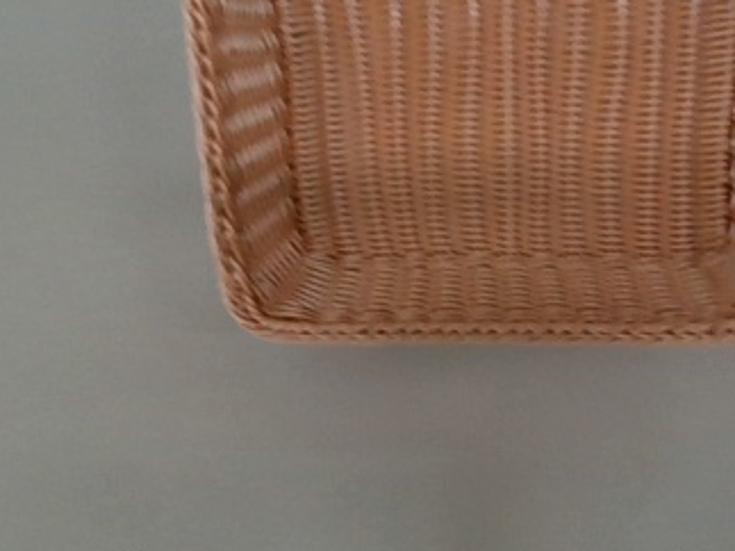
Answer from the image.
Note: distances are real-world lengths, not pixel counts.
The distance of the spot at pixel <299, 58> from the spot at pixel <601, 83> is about 0.18 m.
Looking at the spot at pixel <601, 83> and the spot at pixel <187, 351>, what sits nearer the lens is the spot at pixel <601, 83>.
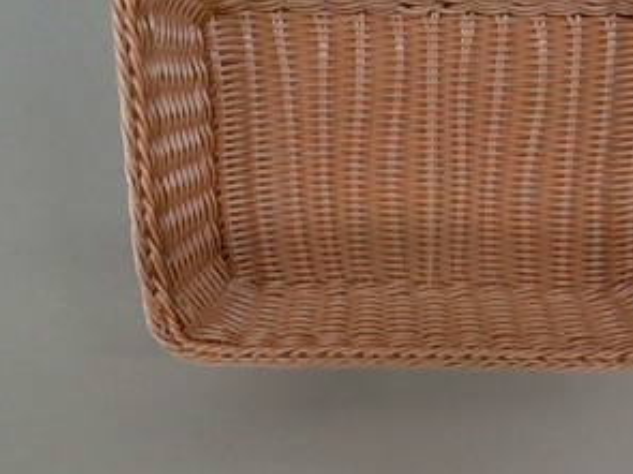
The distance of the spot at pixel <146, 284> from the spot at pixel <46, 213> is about 0.11 m.
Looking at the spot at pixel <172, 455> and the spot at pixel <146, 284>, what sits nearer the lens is the spot at pixel <146, 284>.
